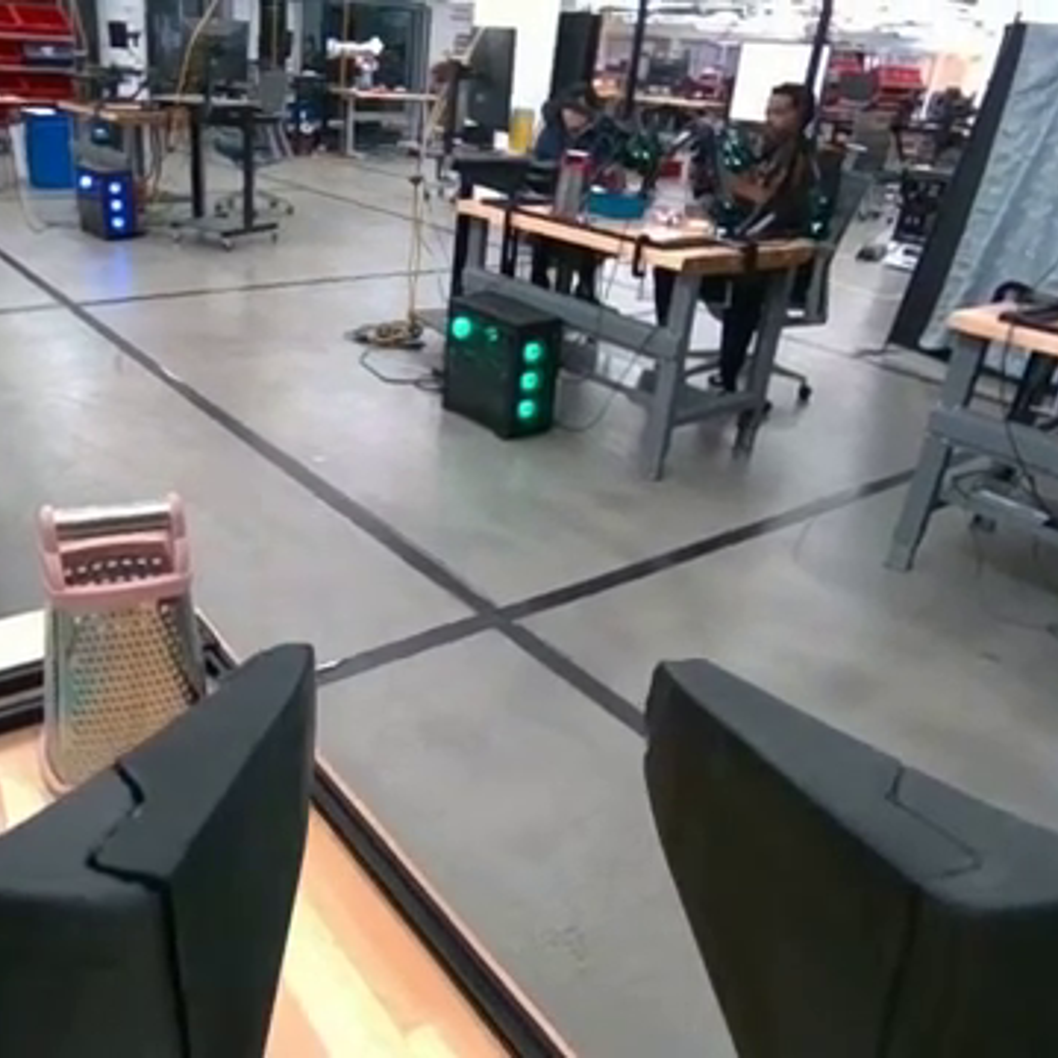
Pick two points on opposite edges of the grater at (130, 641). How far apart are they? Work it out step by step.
Real size ≈ 12.0 cm
Edges: (49, 643), (199, 641)
Size in pixels = sqrt((199 - 49)^2 + (643 - 641)^2) = 150 px
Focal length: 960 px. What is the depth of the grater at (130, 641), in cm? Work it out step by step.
Distance = focal length * real size / size in pixels = 960 * 12.0 / 150 = 76.8 cm
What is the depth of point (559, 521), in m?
3.241
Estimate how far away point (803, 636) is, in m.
2.711
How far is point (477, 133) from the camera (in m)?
3.969
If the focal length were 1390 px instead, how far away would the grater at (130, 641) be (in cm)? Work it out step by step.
Distance = focal length * real size / size in pixels = 1390 * 12.0 / 150 = 111.2 cm
